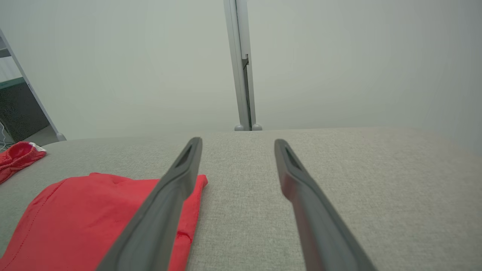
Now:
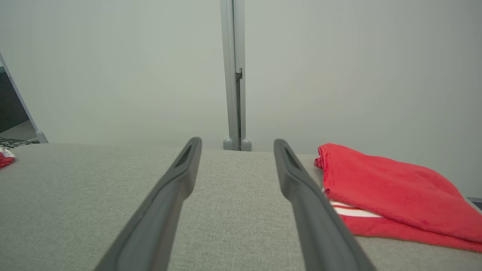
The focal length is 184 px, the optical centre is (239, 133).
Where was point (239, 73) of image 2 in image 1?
[246, 59]
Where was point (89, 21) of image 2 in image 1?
[99, 22]
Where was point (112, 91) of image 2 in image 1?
[126, 88]
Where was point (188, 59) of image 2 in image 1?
[196, 51]
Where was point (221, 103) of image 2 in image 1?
[230, 91]
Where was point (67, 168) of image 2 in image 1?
[96, 155]
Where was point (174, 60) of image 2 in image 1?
[182, 52]
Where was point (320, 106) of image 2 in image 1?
[327, 85]
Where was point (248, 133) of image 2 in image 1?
[258, 118]
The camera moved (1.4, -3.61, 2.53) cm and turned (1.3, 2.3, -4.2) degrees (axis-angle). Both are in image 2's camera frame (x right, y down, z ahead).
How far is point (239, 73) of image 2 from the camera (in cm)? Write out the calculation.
In image 1: (246, 59)
Lens distortion: small
Without the rotation = (246, 59) rotated by (-1.3, -2.3, 4.2) degrees = (244, 64)
Disparity in y = 64 - 73 = -9 px, too small to triangulate
Depth ~ 59.5 cm
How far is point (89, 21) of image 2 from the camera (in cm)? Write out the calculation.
In image 1: (99, 22)
Lens distortion: too large to triangulate
Depth ~ 58.7 cm
